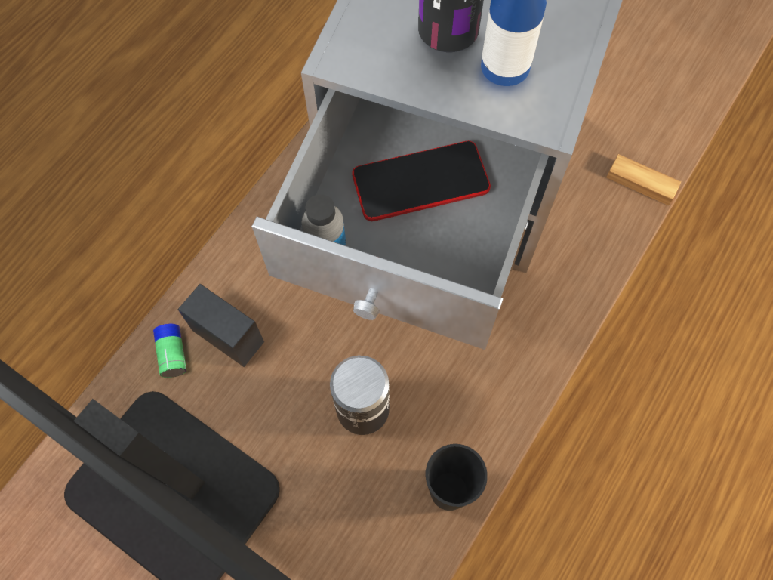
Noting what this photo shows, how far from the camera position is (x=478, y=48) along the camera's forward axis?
0.845m

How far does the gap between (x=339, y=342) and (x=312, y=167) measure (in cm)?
25.0

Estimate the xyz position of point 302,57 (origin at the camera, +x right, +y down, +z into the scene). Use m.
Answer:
(-0.230, -0.635, 2.163)

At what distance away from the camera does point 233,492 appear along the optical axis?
0.943 m

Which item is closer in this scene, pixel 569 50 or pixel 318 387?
pixel 569 50

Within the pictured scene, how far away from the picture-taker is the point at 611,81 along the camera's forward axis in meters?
1.182

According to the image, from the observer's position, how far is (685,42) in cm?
120.9

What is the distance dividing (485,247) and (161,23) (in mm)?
1655

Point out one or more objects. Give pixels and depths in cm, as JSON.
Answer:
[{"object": "phone", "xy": [420, 180], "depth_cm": 93.0}, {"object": "cup", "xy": [455, 476], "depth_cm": 95.4}]

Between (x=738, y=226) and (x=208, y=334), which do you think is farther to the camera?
(x=738, y=226)

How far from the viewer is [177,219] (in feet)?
6.471

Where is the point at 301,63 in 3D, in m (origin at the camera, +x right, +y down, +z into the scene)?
(-0.232, -0.617, 2.155)

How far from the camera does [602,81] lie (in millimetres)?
1182

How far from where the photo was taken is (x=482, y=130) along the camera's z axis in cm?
81.0

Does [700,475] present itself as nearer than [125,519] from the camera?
No

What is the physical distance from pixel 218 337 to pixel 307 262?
19.8 cm

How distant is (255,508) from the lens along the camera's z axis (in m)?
0.936

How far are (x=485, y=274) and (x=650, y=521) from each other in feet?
3.427
